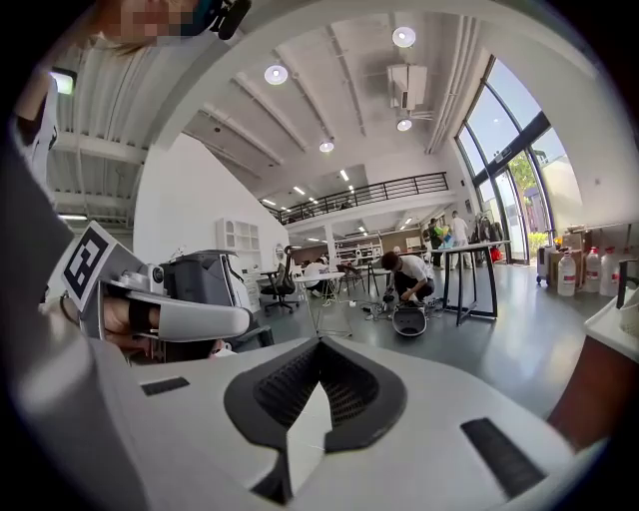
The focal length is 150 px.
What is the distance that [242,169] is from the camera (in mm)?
6111

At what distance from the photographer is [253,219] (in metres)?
3.596

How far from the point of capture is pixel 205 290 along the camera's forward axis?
3.864ft

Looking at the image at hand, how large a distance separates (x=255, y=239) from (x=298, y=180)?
4.536 m

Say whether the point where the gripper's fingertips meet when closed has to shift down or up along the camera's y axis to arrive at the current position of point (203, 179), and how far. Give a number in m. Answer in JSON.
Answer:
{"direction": "up", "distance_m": 1.623}

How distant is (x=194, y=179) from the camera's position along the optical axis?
2089mm

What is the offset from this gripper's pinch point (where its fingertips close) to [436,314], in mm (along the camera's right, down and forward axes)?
(1337, 593, 1319)

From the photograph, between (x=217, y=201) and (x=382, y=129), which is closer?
(x=217, y=201)

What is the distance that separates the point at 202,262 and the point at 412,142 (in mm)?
8018

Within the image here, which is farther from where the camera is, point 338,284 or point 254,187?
point 254,187

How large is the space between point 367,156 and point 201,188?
6.237 m

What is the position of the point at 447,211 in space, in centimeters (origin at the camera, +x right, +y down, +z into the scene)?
(527.8, -200.5, 503.9)

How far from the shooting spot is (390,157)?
5367mm

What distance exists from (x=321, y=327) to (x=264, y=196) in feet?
24.128

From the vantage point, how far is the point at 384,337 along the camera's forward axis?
1279mm

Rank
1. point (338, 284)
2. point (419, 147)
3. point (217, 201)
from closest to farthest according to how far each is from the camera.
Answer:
point (217, 201), point (338, 284), point (419, 147)

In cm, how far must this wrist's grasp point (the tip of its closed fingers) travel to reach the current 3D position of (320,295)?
328.2

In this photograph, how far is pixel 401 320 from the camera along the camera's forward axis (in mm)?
1400

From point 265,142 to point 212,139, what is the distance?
214.5 cm

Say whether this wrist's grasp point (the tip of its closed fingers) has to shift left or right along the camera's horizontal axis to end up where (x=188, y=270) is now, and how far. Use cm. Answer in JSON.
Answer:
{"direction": "left", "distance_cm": 125.9}

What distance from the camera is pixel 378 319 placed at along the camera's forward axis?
1675mm

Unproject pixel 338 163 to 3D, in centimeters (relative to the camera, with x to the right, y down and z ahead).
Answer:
(76.9, -423.1, 595.1)

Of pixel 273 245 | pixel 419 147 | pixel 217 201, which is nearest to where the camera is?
pixel 217 201

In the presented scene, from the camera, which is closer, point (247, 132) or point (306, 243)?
point (247, 132)

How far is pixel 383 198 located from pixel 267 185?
5628 mm

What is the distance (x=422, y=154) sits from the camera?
4.833m

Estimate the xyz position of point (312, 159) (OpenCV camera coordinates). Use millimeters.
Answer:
(-439, -4606, 6176)
